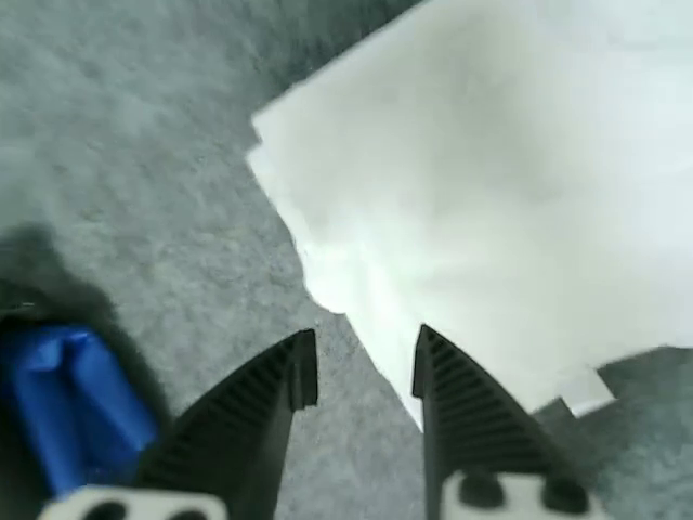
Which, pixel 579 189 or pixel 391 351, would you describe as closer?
pixel 579 189

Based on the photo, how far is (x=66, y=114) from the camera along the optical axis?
18.2 centimetres

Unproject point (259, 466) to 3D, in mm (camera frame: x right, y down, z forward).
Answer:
(-15, 36, 87)

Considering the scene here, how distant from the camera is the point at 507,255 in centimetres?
19.2

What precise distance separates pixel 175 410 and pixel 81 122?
0.127 m

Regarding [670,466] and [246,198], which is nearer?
[246,198]

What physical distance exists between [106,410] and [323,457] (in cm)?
9.5

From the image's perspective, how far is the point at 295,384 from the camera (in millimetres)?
118

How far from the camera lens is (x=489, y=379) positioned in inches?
4.21

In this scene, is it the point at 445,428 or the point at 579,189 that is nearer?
the point at 445,428

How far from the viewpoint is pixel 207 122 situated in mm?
182

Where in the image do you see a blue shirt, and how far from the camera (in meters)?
(70, 406), 0.187 meters

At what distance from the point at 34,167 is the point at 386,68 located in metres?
0.139

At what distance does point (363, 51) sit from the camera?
17.1 centimetres

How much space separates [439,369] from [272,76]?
0.121m

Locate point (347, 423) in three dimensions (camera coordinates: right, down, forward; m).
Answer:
(0.001, 0.072, 0.219)

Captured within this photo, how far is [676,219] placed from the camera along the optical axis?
0.187m

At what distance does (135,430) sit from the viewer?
0.199 meters
